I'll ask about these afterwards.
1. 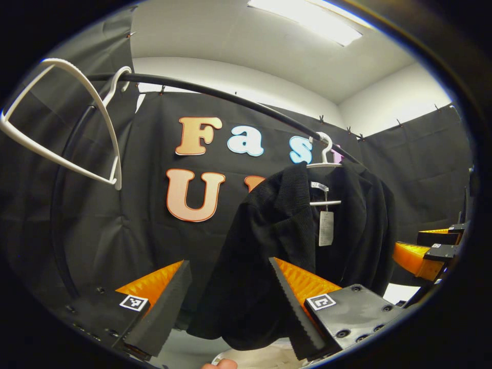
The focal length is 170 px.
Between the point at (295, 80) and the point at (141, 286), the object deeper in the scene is the point at (295, 80).
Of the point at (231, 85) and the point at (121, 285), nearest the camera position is the point at (121, 285).
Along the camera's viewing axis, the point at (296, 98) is 201.0 centimeters out.
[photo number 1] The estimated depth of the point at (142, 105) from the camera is 89.2 centimeters.
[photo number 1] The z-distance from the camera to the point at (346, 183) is 33.6 centimeters.
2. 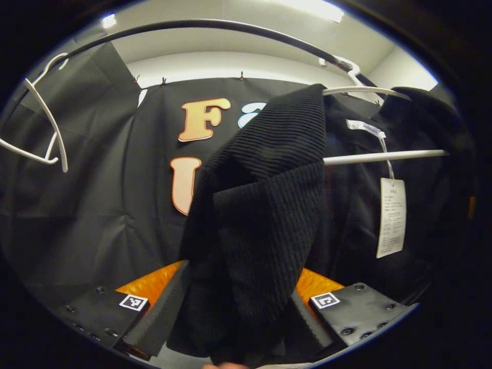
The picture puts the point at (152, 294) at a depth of 6.9 centimeters.
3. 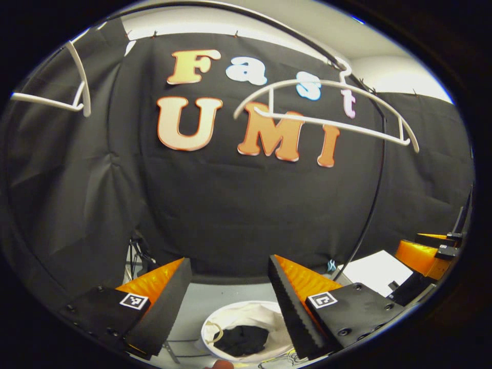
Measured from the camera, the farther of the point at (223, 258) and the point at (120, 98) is the point at (223, 258).
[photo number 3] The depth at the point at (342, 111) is 88.4 centimeters.
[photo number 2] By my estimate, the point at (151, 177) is 77.4 centimeters from the camera.
